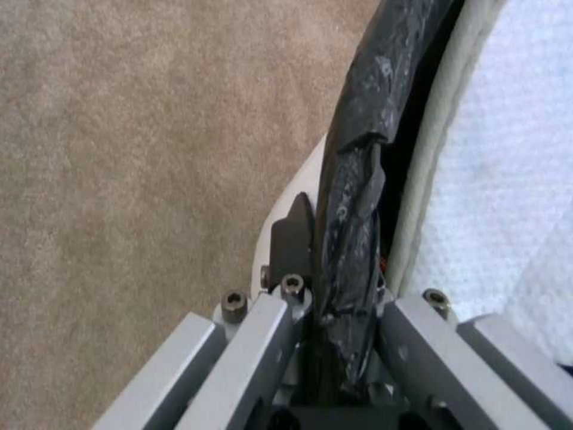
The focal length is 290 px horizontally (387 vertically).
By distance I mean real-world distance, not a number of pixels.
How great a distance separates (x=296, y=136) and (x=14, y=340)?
406mm

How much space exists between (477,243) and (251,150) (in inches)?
14.78

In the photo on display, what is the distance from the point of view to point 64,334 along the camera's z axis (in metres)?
0.307

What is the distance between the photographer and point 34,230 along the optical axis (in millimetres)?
322

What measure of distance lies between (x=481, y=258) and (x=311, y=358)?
0.075 metres

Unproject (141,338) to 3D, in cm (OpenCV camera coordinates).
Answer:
(-16.7, 10.9, 33.4)

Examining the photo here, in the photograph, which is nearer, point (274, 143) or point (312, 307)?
point (312, 307)

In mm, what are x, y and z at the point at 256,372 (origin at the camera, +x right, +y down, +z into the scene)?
(-7, 28, 69)

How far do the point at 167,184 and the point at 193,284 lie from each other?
4.23 inches

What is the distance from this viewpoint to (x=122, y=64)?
41.2 centimetres

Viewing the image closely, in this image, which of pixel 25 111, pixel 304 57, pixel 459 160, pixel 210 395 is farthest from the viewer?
pixel 304 57

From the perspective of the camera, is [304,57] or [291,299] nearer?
[291,299]

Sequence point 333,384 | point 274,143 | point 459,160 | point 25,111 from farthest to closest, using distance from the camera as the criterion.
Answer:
point 274,143, point 25,111, point 459,160, point 333,384

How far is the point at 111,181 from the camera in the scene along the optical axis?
365 mm

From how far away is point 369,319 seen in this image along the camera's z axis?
0.086 metres

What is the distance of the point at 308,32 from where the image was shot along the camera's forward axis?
0.583m

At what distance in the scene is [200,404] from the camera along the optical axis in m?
0.061

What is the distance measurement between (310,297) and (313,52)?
54.3 cm

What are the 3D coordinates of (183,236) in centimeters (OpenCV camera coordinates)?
(-13.4, 2.3, 38.0)

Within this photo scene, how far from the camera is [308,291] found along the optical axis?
0.317 feet

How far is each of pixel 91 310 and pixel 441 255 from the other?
0.355m

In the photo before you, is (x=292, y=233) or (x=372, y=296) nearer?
(x=372, y=296)

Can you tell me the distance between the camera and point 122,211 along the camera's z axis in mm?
360
